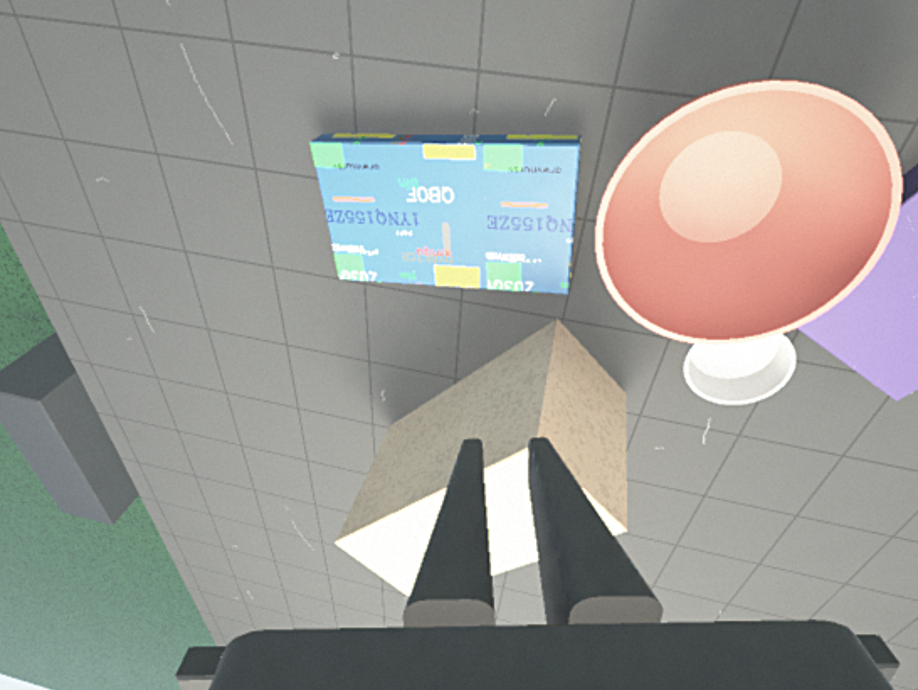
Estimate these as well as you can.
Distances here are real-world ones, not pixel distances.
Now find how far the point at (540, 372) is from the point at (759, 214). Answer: 12.0 cm
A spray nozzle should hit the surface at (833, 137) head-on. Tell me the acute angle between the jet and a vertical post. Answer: 61°
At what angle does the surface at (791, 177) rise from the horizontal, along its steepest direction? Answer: 45°
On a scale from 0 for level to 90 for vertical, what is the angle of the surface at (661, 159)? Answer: 48°
